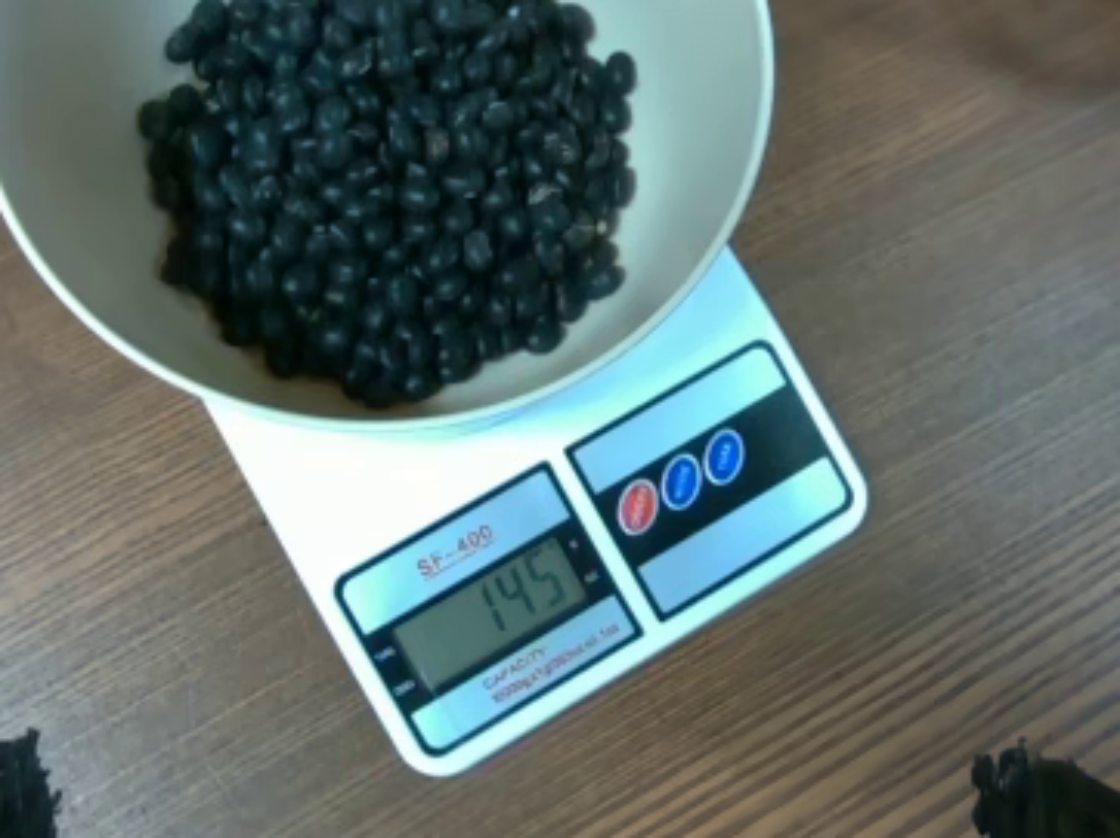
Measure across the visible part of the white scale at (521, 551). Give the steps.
Actual span: about 15.2 cm
Edges: (313, 602), (785, 337)
Span in the image = sqrt((785 - 313)^2 + (602 - 337)^2) = 541 px
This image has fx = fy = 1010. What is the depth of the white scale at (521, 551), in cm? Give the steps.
Distance = focal length * actual span / span in the image = 1010 * 15.2 / 541 = 28.4 cm
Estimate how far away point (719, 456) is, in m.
0.29
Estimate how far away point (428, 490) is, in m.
0.28
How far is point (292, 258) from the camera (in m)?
0.25
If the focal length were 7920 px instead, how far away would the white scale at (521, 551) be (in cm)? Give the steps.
Distance = focal length * actual span / span in the image = 7920 * 15.2 / 541 = 222.5 cm
